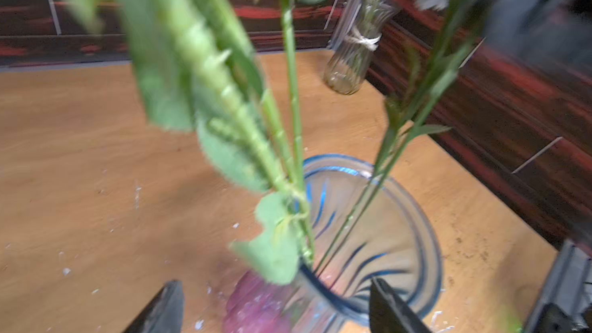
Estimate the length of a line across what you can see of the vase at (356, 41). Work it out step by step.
True size ≈ 7.7 cm
Edges: (345, 35), (373, 51)
Size in pixels = √((373 - 345)² + (51 - 35)²) = 32 px
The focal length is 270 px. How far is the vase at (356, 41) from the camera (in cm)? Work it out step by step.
Depth = focal length × true size / size in pixels = 270 × 7.7 / 32 = 65.0 cm
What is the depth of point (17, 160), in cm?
34.9
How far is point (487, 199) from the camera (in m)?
0.573
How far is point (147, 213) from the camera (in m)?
0.350
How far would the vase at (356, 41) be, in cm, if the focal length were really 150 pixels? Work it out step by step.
Depth = focal length × true size / size in pixels = 150 × 7.7 / 32 = 36.1 cm
